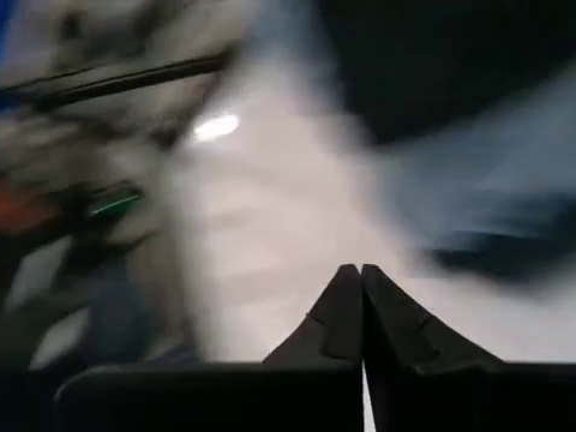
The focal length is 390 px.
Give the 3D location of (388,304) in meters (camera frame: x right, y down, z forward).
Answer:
(0.021, 0.018, 0.078)

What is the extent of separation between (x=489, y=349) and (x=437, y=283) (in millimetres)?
67

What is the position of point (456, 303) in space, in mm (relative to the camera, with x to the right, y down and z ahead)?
(142, 73, 315)

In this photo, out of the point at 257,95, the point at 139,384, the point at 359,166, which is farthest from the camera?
the point at 257,95

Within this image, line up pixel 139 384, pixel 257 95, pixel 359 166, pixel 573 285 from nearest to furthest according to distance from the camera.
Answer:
pixel 139 384 < pixel 573 285 < pixel 359 166 < pixel 257 95

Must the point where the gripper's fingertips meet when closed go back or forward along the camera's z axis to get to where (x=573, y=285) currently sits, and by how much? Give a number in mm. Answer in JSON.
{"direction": "forward", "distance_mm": 145}

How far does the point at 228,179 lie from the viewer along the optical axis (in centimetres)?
62.3

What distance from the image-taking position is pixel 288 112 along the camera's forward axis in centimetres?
53.9

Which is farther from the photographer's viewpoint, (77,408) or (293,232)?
(293,232)

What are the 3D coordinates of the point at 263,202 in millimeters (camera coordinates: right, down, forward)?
(-32, -19, 544)

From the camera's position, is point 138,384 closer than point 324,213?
Yes

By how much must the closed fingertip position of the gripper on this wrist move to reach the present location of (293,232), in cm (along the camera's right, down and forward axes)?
(-1.2, 0.1, 37.8)

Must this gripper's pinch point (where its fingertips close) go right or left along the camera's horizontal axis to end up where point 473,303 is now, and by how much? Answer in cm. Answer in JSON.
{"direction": "right", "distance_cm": 13.1}

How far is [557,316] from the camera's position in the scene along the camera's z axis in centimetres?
25.8

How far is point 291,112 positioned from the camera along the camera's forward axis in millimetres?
534

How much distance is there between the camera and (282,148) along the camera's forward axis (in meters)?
0.53

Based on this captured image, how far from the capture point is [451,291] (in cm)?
32.0

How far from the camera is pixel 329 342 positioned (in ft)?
0.21

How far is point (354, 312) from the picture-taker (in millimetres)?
75

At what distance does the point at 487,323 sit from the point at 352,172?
0.690 ft

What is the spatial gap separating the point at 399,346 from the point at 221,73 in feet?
2.33

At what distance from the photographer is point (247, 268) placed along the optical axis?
0.54 meters

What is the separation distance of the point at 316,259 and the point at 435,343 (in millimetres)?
388

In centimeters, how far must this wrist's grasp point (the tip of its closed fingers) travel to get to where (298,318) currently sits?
35.7

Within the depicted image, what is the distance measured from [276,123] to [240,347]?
31.0cm

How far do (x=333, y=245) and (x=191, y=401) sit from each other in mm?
402

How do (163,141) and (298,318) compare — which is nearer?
(298,318)
